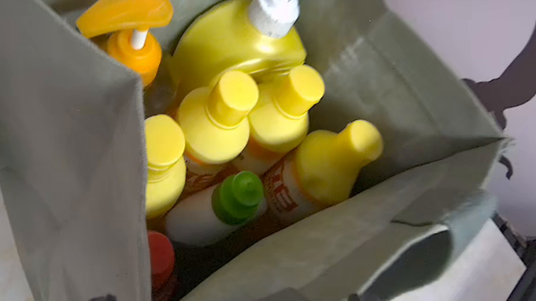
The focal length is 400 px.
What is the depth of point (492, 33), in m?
0.642
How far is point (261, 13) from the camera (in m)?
0.298
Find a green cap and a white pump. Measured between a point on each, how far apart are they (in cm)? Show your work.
Green cap: at (237, 195), depth ≈ 27.0 cm
White pump: at (273, 12), depth ≈ 29.5 cm
Gap in the image plane ≈ 12.4 cm
Depth gap = 29.5 − 27.0 = 2.5 cm
Straight-line distance = √(gap in the image plane² + depth gap²) = √(12.4² + 2.5²) = 12.6 cm
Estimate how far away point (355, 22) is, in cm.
28.5
